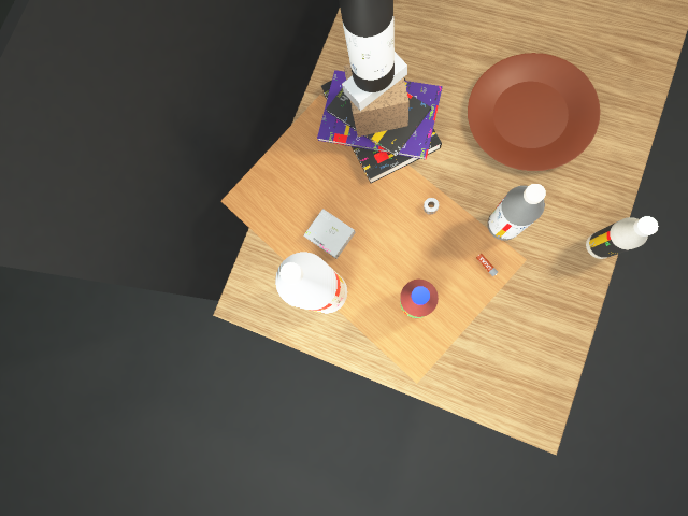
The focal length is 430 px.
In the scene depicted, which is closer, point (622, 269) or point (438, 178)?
point (438, 178)

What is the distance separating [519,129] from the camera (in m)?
0.914

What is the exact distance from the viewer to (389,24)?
631 mm

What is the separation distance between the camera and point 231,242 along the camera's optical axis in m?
1.381

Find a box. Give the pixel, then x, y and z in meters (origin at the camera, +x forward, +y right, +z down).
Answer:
[329,233], at (0.905, -0.030, -0.050)

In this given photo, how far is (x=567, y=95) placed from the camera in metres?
0.911

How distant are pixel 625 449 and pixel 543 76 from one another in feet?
3.943

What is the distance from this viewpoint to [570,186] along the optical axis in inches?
34.88

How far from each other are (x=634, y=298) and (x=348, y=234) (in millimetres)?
1134

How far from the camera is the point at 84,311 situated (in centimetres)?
170.1

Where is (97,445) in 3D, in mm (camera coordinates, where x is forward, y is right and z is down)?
(1607, -913, 694)

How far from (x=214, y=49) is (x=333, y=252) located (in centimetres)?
52.6

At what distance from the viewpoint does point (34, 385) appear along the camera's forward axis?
1.677 metres

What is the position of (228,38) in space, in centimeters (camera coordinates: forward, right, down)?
(99.6, -26.5, -50.4)

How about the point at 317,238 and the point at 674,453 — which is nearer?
the point at 317,238

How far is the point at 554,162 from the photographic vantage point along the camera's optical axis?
0.881 metres

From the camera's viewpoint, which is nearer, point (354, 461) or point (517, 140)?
point (517, 140)

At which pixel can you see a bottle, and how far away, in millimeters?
(620, 237), 739 millimeters

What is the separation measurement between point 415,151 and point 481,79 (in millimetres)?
218
